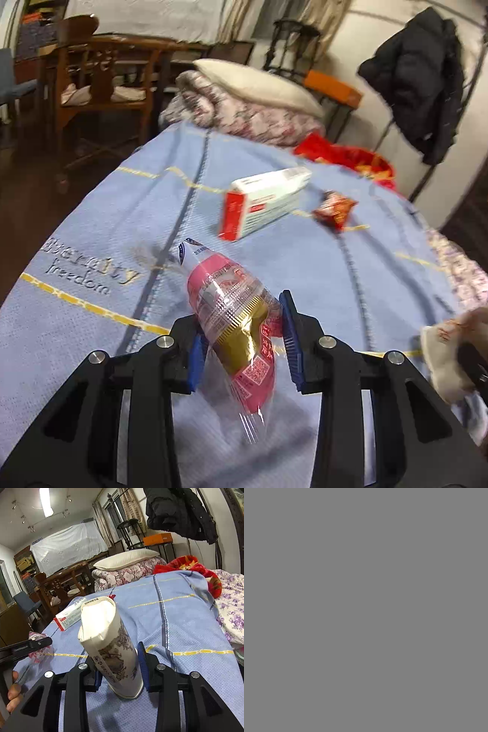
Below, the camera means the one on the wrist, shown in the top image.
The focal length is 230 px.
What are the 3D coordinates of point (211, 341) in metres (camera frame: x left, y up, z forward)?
(0.013, -0.040, 0.089)

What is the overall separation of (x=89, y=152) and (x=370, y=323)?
1350 millimetres

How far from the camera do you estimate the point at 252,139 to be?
0.898m

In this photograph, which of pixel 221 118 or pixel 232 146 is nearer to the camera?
pixel 232 146

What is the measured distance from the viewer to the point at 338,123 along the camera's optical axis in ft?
4.613

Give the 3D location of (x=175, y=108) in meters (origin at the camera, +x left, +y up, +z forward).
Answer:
(0.327, 0.635, 0.921)

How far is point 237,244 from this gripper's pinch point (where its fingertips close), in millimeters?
66

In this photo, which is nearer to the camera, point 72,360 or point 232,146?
point 72,360

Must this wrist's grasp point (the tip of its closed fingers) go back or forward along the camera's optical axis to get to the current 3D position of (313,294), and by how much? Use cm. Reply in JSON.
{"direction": "forward", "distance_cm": 4.1}

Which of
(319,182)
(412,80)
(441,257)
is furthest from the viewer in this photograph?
(441,257)

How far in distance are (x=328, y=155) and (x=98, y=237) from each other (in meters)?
0.991

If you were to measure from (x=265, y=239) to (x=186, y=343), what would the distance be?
13.6 centimetres

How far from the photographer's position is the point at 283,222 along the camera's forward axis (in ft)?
0.753

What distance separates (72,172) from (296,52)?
184.1 centimetres

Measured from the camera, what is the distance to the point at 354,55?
1.130 metres

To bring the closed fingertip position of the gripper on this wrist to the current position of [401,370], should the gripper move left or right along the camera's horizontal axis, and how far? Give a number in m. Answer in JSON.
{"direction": "right", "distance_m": 0.051}

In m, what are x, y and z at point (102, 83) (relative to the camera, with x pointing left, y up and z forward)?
(0.521, 0.581, 0.571)

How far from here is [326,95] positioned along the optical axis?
1.146 metres

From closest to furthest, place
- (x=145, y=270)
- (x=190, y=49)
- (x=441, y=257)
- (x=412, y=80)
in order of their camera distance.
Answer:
(x=145, y=270) → (x=412, y=80) → (x=441, y=257) → (x=190, y=49)

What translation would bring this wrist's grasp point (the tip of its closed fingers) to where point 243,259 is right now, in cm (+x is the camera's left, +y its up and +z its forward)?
(0.2, 2.0, 4.7)

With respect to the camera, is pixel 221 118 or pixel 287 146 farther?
pixel 287 146

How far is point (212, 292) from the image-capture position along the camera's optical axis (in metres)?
0.096

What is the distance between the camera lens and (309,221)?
245 millimetres

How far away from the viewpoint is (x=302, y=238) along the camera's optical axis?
219 millimetres

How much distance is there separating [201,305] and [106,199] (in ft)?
0.499

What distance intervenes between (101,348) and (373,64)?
1028 mm

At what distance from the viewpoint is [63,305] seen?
0.106 m
